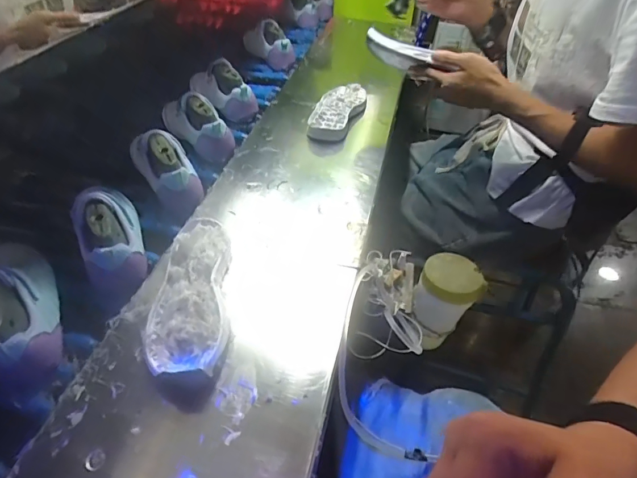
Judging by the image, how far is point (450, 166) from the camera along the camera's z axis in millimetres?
883

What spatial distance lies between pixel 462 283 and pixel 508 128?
367mm

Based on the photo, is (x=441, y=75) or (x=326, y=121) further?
(x=326, y=121)

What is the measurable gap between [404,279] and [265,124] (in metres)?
0.397

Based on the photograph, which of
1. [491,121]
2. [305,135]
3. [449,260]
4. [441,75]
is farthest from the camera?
[491,121]

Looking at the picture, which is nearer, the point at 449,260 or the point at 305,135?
the point at 449,260

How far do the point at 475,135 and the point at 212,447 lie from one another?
0.742 metres

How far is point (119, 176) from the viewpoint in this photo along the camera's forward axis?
853 mm

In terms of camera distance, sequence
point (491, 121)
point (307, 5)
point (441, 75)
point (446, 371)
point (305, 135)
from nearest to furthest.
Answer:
1. point (441, 75)
2. point (305, 135)
3. point (491, 121)
4. point (446, 371)
5. point (307, 5)

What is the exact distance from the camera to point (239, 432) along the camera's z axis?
380 mm

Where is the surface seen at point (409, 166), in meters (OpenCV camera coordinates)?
(0.215, -0.169, 1.012)

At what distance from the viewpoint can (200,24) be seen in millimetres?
1310

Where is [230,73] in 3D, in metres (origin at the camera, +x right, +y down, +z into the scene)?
(-0.166, -0.315, 0.820)

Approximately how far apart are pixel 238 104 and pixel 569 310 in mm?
755

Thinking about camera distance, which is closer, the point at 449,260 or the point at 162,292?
the point at 162,292

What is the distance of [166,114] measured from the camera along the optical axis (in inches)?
32.49

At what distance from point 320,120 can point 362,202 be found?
0.741ft

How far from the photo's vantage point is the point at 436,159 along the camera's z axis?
911mm

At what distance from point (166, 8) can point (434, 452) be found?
141.5 centimetres

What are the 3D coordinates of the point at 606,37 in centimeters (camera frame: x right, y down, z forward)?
(35.9, -25.2, 53.8)

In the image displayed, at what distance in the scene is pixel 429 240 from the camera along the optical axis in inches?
34.30

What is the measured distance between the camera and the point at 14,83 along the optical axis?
2.916ft

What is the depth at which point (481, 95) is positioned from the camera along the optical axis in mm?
646
